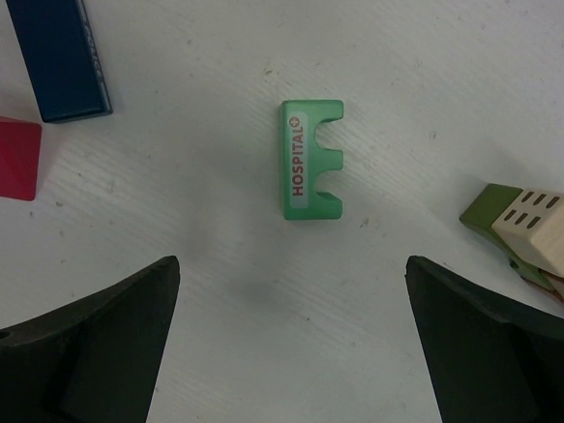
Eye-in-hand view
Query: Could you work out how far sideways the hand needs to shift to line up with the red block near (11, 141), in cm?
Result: Estimate: 13.5 cm left.
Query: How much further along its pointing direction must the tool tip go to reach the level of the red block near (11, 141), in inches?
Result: 2.2 in or so.
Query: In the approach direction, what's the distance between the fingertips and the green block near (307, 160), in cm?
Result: Still 5.5 cm.
